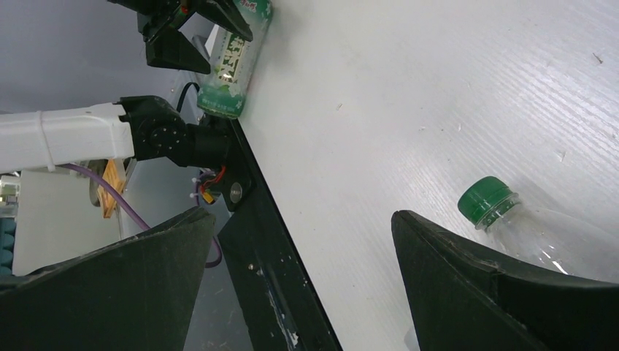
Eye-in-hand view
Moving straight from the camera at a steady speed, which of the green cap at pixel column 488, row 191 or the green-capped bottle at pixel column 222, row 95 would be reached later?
The green-capped bottle
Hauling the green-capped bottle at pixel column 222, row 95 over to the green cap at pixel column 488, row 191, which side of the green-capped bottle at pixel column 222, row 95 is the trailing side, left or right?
Left
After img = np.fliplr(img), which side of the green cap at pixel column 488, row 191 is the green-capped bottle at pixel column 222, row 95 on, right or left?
Right
